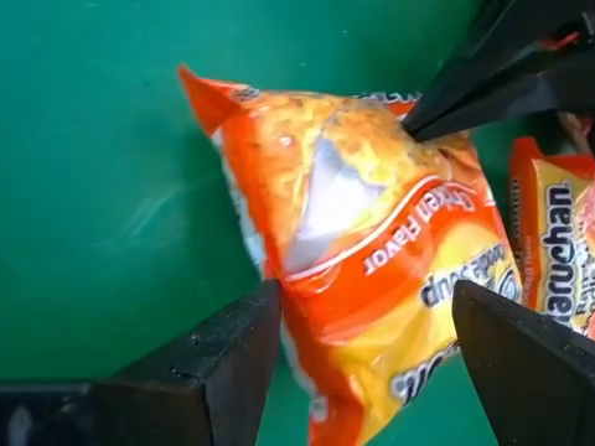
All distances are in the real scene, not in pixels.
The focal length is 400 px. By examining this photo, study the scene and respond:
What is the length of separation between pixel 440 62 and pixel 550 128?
0.109 m

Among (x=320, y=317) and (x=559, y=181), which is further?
(x=559, y=181)

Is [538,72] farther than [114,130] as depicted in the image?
Yes

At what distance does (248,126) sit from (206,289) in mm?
54

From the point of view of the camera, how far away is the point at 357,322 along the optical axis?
0.369 ft

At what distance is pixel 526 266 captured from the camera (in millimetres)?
196

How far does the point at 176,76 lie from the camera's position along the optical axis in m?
0.130

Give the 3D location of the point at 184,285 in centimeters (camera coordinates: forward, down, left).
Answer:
(13.0, 2.0, 3.6)

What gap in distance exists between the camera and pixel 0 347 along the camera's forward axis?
0.106m

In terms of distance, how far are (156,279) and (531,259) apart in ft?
0.574

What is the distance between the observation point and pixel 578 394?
56 mm

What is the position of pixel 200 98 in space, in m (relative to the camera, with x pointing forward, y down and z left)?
(0.121, -0.037, 0.028)

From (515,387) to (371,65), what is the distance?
141 millimetres

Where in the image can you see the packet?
(353,236)

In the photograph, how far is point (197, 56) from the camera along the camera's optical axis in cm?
13.4

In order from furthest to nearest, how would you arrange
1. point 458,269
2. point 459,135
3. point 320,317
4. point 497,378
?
point 459,135 > point 458,269 > point 320,317 > point 497,378

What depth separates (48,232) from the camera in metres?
0.112

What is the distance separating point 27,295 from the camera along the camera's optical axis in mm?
109
